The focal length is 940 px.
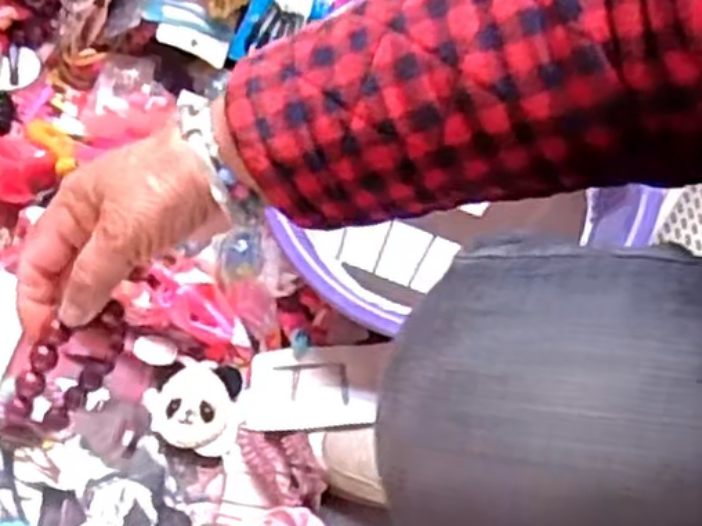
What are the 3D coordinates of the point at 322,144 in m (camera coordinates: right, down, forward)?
(-0.012, -0.050, 0.395)

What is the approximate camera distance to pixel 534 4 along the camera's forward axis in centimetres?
35.9

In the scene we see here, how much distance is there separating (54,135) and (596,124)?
0.536m

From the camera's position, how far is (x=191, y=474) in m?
0.706

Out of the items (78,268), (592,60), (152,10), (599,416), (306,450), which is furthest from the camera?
(152,10)

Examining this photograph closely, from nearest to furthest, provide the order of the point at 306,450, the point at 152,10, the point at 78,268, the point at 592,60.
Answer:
1. the point at 592,60
2. the point at 78,268
3. the point at 306,450
4. the point at 152,10

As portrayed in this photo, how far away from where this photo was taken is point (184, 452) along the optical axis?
70.7 cm

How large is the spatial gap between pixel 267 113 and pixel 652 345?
0.194m

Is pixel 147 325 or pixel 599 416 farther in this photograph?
pixel 147 325

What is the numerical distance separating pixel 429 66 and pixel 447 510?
0.171 metres

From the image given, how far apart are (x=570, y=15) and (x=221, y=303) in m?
0.437

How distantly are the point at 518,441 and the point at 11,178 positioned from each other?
572 millimetres

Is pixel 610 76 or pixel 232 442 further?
pixel 232 442

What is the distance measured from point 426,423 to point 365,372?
1.374ft

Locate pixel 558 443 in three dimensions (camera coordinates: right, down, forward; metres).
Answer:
(0.059, 0.052, 0.275)

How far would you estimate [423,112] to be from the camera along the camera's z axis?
38.0 centimetres

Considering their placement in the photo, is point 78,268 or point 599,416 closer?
point 599,416

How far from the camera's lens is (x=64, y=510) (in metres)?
0.663

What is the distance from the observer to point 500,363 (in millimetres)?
289

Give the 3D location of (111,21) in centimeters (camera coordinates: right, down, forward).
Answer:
(-20.6, -20.7, 78.8)

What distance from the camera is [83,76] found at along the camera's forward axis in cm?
80.2

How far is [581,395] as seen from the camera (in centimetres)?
27.7

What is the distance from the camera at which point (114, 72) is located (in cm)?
80.1
